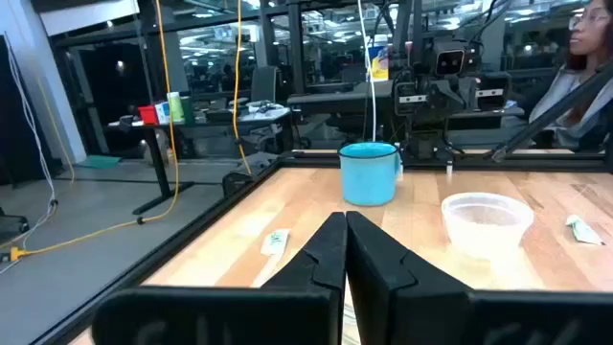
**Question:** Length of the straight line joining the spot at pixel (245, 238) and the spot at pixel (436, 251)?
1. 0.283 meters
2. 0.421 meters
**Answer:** 1

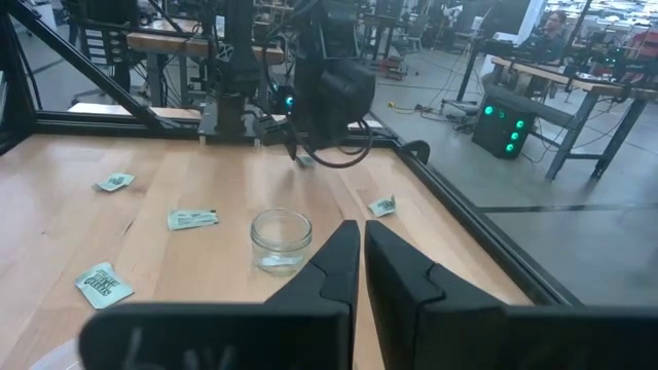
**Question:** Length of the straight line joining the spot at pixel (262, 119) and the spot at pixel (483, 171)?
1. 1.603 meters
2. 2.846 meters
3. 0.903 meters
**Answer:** 2

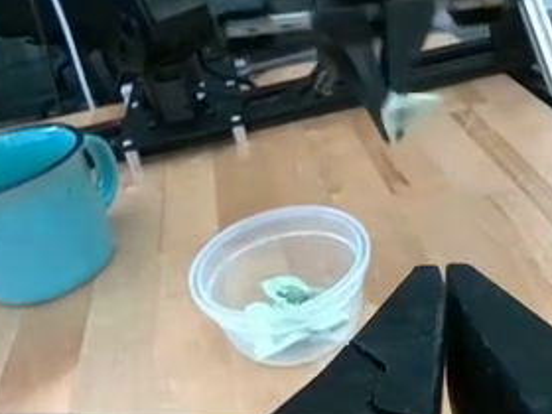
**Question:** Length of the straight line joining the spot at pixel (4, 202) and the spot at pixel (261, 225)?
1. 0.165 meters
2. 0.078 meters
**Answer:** 1

